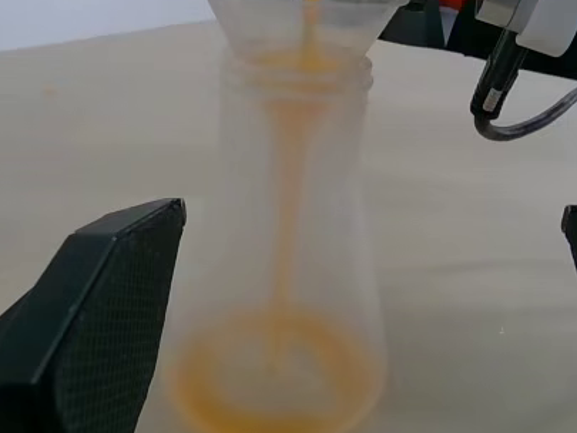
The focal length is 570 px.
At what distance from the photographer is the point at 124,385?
0.250 ft

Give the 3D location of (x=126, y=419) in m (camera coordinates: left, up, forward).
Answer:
(0.021, -0.027, 0.077)

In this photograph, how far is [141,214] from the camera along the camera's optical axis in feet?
0.29

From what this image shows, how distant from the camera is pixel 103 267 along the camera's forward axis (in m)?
0.07

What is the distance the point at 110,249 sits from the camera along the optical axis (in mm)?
73

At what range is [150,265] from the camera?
8.6 centimetres

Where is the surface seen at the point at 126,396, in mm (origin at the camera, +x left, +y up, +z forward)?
(21, -24, 77)

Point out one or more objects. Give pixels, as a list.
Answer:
- clear funnel (295,7)
- bottle (289,225)

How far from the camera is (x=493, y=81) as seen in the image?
8.79 inches

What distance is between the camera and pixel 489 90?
224 millimetres

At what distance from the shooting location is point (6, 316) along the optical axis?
66 millimetres
